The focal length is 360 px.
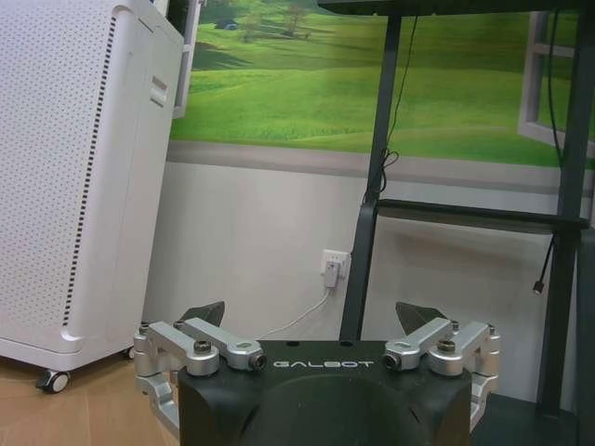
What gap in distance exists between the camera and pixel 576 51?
0.982 m

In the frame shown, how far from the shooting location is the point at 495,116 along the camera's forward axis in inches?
44.60

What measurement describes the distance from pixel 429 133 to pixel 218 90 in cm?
77.2

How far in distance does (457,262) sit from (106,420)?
1040 mm

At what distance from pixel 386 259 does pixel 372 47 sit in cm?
72.2

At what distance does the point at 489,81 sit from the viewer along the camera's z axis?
1.142 metres

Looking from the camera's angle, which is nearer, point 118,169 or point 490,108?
point 118,169

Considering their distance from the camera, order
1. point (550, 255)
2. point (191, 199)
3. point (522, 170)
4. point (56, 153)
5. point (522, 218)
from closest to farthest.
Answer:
point (522, 218)
point (56, 153)
point (550, 255)
point (522, 170)
point (191, 199)

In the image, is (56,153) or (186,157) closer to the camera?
(56,153)

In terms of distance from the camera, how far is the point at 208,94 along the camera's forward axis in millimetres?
1373

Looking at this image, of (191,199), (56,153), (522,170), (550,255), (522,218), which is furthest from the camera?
(191,199)

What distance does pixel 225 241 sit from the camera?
132.5 centimetres

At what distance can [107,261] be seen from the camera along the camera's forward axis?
965 mm

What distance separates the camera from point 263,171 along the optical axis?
4.278 feet

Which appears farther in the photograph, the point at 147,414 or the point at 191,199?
the point at 191,199

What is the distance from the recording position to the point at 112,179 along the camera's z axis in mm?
945

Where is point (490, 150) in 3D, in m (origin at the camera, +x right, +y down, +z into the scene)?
(0.618, -0.234, 1.131)

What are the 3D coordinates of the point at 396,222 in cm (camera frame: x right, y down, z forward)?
(33.8, -1.0, 118.7)

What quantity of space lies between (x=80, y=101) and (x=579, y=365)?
1.310 m

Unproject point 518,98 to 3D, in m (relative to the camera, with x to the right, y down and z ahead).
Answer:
(0.700, -0.394, 1.119)

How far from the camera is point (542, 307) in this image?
3.517 feet

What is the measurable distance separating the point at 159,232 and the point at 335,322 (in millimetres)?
737

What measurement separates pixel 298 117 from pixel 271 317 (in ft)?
2.326
